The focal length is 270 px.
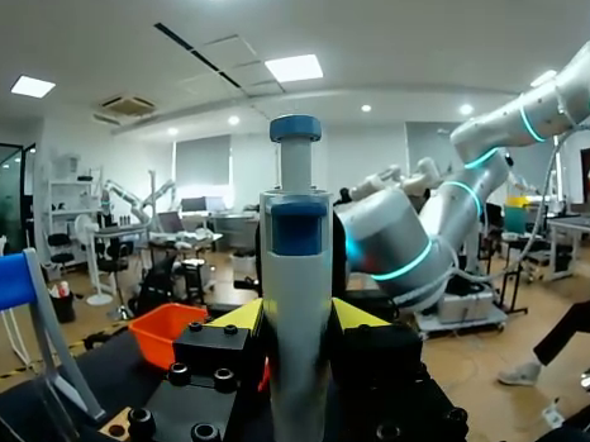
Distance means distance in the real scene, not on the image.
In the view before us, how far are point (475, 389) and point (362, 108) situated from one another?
4.162 meters

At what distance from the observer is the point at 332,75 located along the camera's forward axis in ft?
10.129

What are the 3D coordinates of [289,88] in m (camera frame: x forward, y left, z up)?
(3.497, 0.081, 1.887)

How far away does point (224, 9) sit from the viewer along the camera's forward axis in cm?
163.5

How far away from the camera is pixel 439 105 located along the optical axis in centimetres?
367.9

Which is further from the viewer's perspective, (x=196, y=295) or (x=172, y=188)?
(x=172, y=188)

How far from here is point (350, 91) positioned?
11.183ft

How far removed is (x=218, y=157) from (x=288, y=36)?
379.8 cm

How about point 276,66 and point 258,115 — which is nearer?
point 276,66

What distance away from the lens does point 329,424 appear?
1.042 feet

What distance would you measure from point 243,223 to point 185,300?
304.4 cm

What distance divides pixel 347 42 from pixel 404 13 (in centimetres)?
73.1

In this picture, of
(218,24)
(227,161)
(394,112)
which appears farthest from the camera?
(227,161)

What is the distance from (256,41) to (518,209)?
291.9 cm

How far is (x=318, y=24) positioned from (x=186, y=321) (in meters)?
2.487

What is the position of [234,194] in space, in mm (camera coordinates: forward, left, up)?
(5619, 1281, 557)

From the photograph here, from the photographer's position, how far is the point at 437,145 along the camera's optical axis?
4666mm

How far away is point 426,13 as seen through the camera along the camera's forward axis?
159.0 centimetres

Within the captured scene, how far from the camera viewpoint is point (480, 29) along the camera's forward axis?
1600 millimetres

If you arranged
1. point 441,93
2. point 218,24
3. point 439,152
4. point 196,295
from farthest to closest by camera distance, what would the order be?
1. point 439,152
2. point 441,93
3. point 196,295
4. point 218,24

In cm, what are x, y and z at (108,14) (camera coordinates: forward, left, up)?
(127.9, 153.8, 163.6)

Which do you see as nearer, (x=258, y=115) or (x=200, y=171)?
(x=258, y=115)

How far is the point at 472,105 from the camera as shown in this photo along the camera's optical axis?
3.454 metres
